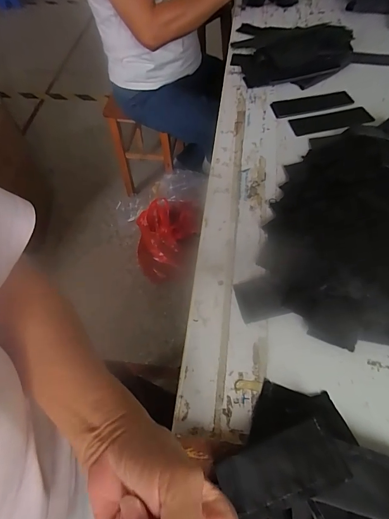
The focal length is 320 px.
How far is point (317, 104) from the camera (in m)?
0.615
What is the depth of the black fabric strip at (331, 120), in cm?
58.8
